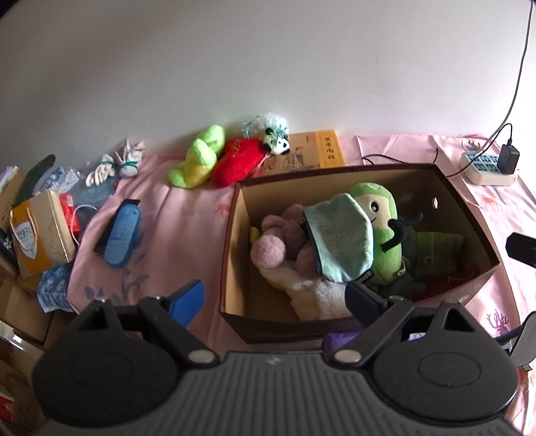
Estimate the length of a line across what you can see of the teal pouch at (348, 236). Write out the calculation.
Real span ≈ 6.7 cm
Endpoints: (313, 245), (372, 231)
Span in the image = sqrt((372 - 313)^2 + (245 - 231)^2) = 61 px
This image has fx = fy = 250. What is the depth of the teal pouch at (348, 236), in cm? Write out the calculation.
Depth = focal length * real span / span in the image = 250 * 6.7 / 61 = 27.5 cm
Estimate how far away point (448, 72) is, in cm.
45.3
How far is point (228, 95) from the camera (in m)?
0.565
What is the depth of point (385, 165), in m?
0.344
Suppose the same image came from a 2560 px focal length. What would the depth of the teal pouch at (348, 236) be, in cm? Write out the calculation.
Depth = focal length * real span / span in the image = 2560 * 6.7 / 61 = 281.2 cm
